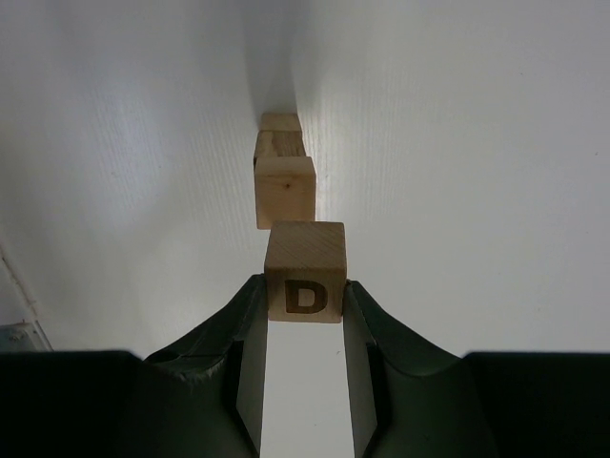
[INFO] the surface at (12, 334) range from camera: 15 inches
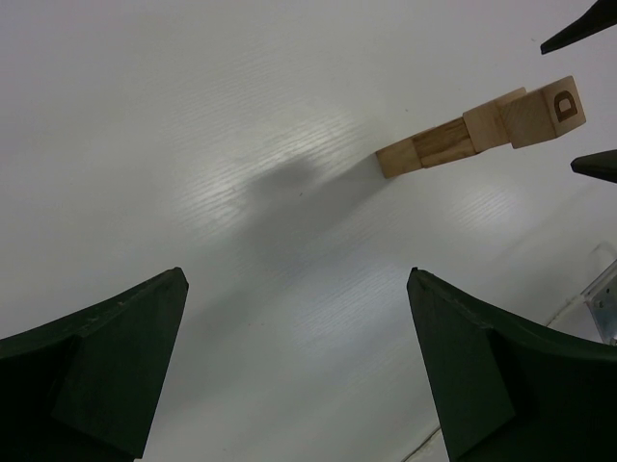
[INFO] the surface at (200, 293) range from camera: 12 inches
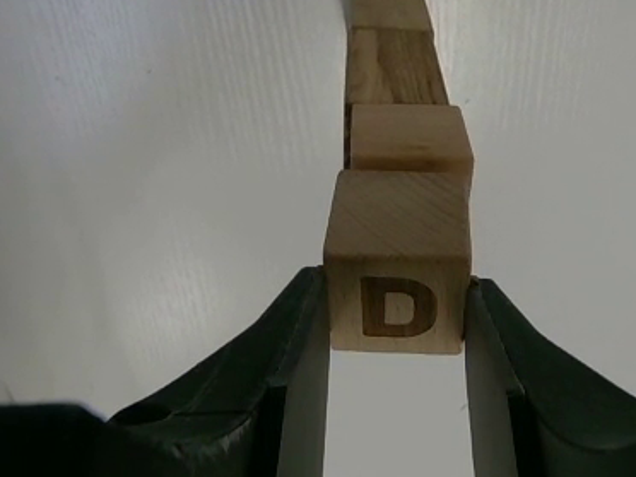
[INFO] the surface at (306, 447) range from camera: 4 inches
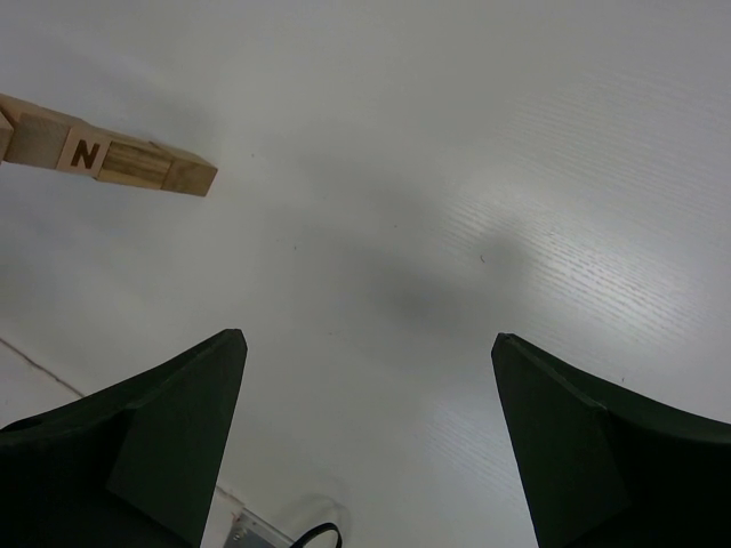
[INFO] the surface at (151, 352) range from camera: 18 inches
